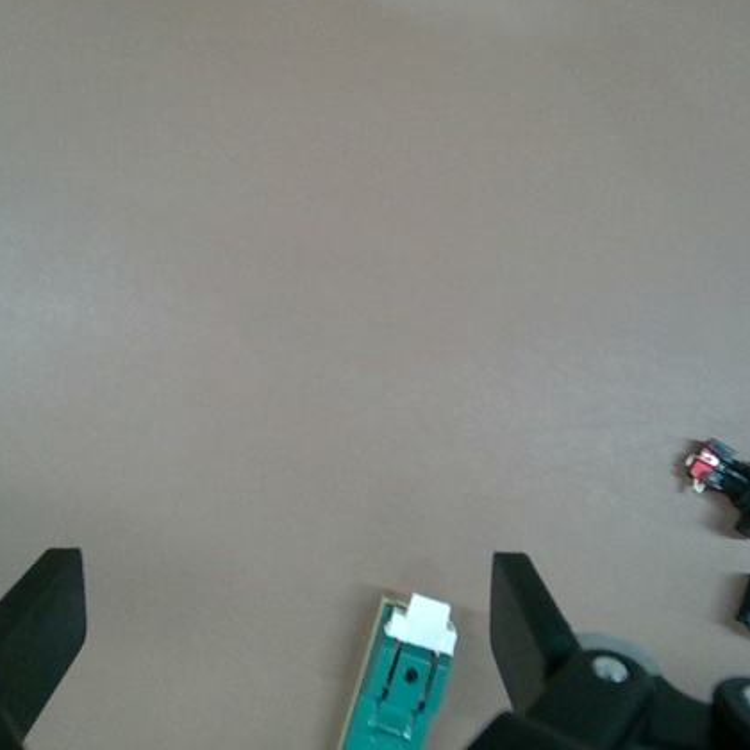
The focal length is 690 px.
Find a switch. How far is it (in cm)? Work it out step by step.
Position in the image: (406, 690)
Edges: (364, 667), (443, 690)
Size in the image = √((443 - 364)² + (690 - 667)²) = 82 px
Actual size ≈ 4.7 cm
Depth = focal length · actual size / size in the image = 690 · 4.7 / 82 = 39.5 cm
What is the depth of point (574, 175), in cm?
49.3
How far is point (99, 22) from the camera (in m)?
0.516
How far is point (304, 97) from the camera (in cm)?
50.4
